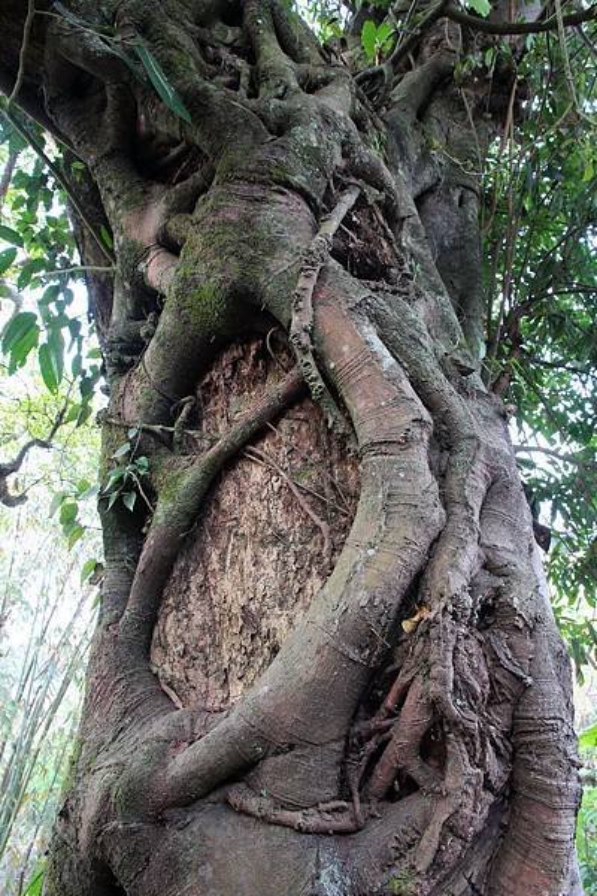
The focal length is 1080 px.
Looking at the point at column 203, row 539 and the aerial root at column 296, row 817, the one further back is the point at column 203, row 539.
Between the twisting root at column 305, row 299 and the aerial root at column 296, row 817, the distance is one hundred eight centimetres.
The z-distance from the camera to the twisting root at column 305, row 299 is two hundred thirty-six centimetres.
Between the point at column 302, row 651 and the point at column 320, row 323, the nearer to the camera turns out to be the point at column 302, row 651.
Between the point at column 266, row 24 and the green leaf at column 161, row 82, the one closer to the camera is the green leaf at column 161, row 82.
